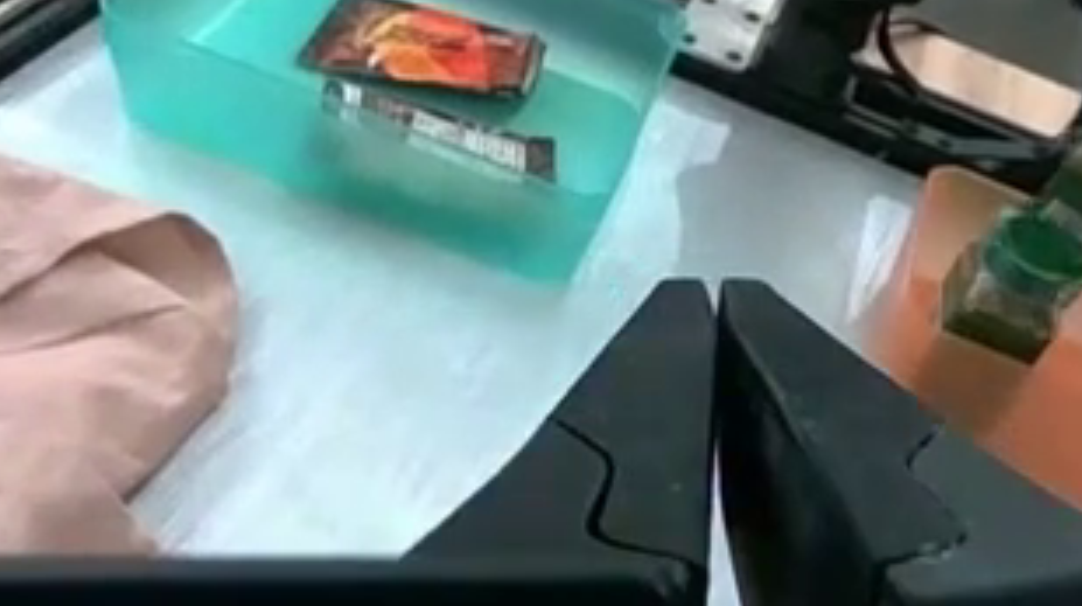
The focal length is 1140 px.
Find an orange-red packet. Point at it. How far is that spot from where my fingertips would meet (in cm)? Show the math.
Where the fingertips would meet: at (722, 337), depth ≈ 11.0 cm
Orange-red packet: at (425, 43), depth ≈ 63.5 cm
Forward = object depth - fingertip depth = 63.5 - 11.0 = 52.5 cm
Right of the fingertips ≈ -11.7 cm
Down from the fingertips ≈ -7.2 cm
Distance = sqrt(forward^2 + right^2 + down^2) = sqrt(52.5^2 + (-11.7)^2 + (-7.2)^2) = 54.3 cm
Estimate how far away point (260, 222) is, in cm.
52.4
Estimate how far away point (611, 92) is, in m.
0.66
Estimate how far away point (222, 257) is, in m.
0.48
